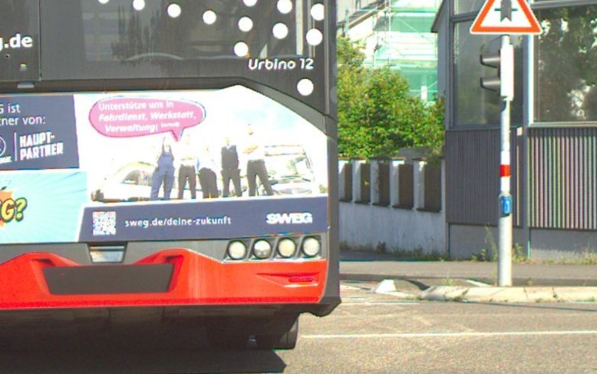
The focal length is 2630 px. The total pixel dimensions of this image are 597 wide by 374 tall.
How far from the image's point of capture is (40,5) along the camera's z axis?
45.3 feet

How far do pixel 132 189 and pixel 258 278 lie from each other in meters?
0.89

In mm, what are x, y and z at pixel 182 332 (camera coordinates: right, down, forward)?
(-700, 868, 15806)

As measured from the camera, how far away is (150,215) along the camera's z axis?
45.9 feet

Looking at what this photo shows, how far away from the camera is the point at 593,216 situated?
4440cm

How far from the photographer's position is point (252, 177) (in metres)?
13.9

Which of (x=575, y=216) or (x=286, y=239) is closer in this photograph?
(x=286, y=239)

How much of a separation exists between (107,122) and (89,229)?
585 mm

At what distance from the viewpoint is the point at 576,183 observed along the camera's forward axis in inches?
1764

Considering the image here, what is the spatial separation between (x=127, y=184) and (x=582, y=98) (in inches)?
1252

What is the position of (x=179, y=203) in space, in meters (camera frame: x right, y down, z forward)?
(-0.63, 0.08, 13.84)

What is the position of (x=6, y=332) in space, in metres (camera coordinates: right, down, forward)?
(-1.69, 0.84, 15.16)

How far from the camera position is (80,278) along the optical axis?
13.9 m

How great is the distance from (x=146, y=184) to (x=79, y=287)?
64 centimetres

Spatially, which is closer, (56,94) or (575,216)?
(56,94)

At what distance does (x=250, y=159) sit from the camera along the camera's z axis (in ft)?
45.8

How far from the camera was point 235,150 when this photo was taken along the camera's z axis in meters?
13.9

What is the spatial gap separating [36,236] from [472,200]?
35.8 m

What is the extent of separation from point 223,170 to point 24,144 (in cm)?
106

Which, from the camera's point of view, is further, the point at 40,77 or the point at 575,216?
the point at 575,216

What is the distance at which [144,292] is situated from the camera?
13.9m
